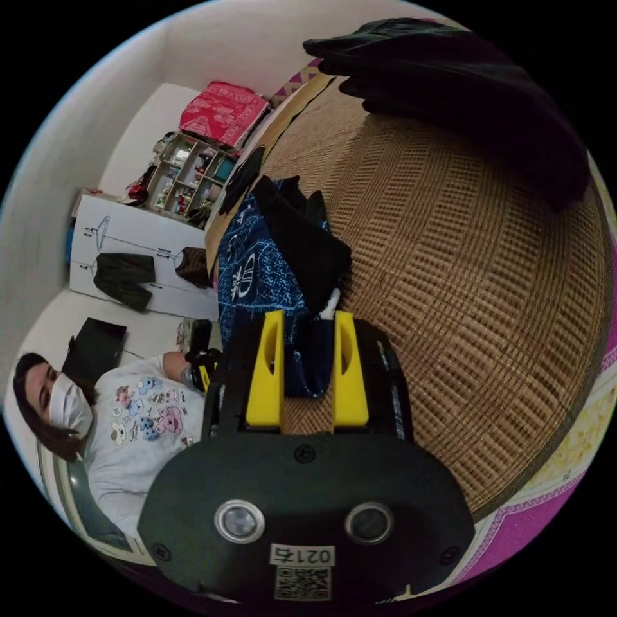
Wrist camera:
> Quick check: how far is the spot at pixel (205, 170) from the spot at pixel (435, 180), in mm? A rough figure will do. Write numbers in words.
three thousand eighty-one millimetres
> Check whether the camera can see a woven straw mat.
yes
